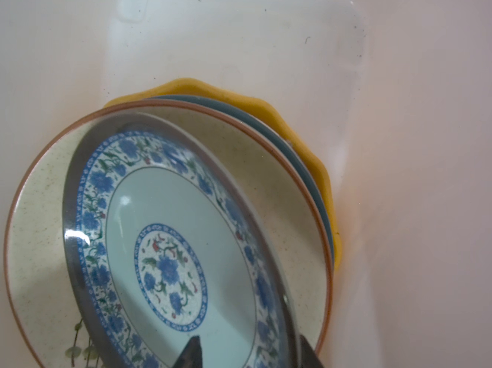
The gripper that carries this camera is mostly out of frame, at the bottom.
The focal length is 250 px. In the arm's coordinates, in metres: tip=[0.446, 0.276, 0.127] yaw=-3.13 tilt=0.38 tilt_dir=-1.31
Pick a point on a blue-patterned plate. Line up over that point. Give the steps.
Blue-patterned plate: pixel (172, 264)
Where the gripper would land: (247, 319)
Gap right in the picture ≈ -0.043 m
Gap up in the picture ≈ 0.016 m
Picture right, in the arm's axes = (cos(yaw), sin(yaw)) = (cos(-3.13), sin(-3.13)) = (-1.000, -0.012)
Picture up, in the arm's axes = (-sin(yaw), cos(yaw)) = (0.012, -1.000)
Move = gap right × picture right + gap up × picture up = -0.043 × (-1.000, -0.012) + 0.016 × (0.012, -1.000) = (0.043, -0.015) m
Goal = tip + move = (0.446, 0.276) + (0.043, -0.015) = (0.489, 0.261) m
Length of the move = √(0.043² + (-0.015)²) = 0.046 m
Already lined up (within 0.02 m)? 0.046 ≥ 0.02, so no
